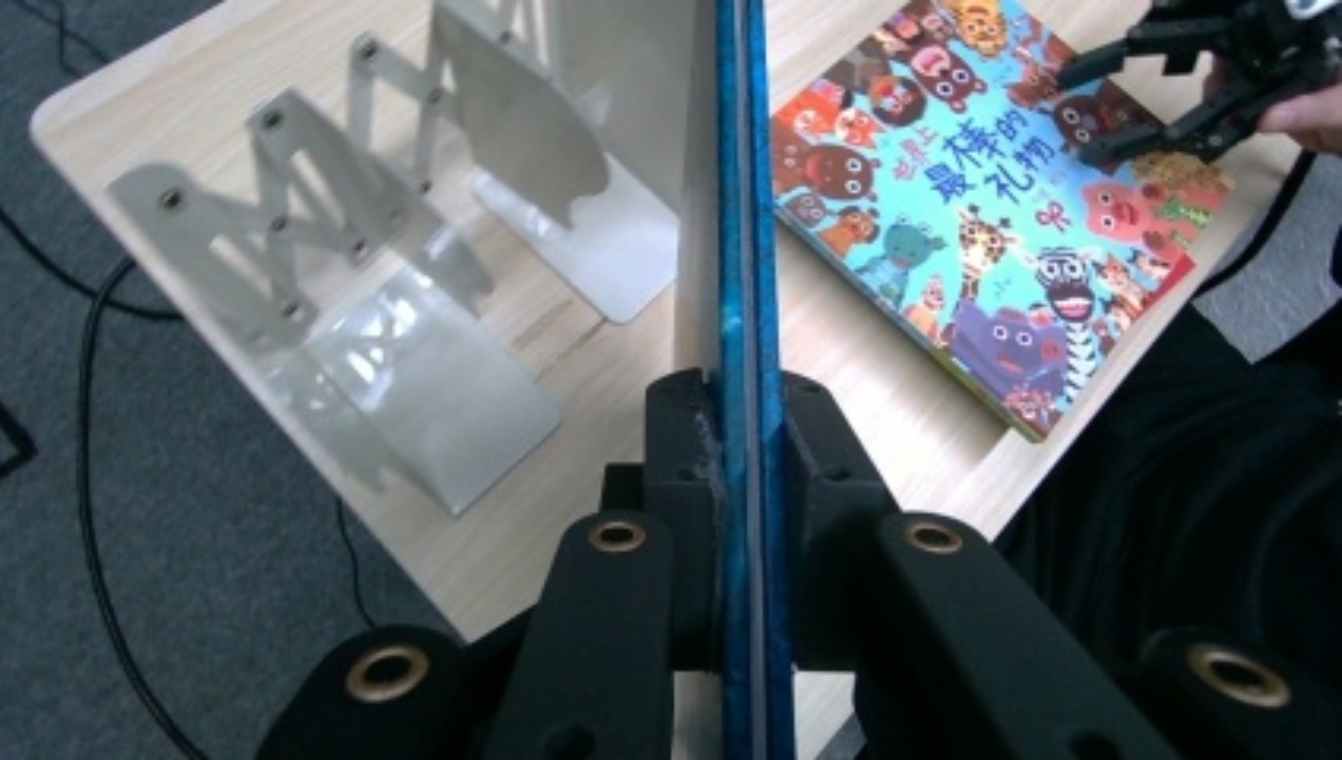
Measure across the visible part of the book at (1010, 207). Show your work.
True span ≈ 25.6 cm
Edges: (841, 61), (1138, 317)
Span in the image = sqrt((1138 - 841)^2 + (317 - 61)^2) = 392 px
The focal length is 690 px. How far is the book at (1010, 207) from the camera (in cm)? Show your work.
Distance from the camera = focal length * true span / span in the image = 690 * 25.6 / 392 = 45.1 cm
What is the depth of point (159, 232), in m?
0.26
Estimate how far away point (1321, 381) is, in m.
0.60
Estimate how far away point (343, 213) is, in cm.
35.3
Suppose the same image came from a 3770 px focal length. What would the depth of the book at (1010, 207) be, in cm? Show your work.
Distance from the camera = focal length * true span / span in the image = 3770 * 25.6 / 392 = 246.2 cm
